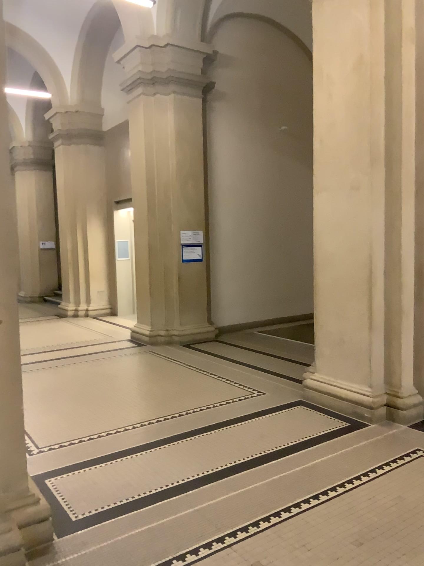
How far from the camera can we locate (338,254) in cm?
434

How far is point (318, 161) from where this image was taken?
447cm

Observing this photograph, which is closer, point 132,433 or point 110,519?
point 110,519

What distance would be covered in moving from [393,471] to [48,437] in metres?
2.61

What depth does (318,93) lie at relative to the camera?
4418 mm

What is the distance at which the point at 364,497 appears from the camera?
2.83 m

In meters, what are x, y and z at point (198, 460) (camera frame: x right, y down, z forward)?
(-0.09, 1.31, 3.38)

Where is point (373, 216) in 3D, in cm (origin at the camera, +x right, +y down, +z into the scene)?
(141, -52, 411)

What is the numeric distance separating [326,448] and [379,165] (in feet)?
7.78

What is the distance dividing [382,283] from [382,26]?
216cm

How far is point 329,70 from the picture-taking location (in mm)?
4312

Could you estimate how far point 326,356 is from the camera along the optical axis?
14.9ft

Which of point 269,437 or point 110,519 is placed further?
point 269,437

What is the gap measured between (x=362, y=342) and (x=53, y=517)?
284cm

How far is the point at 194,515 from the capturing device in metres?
2.69

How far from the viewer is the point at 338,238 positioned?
433 cm

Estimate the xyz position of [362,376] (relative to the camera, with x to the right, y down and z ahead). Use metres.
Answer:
(1.36, 0.89, 4.25)

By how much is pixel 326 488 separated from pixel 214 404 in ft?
5.68

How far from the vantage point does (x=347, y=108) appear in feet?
13.7

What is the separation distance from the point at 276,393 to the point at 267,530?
2275 mm
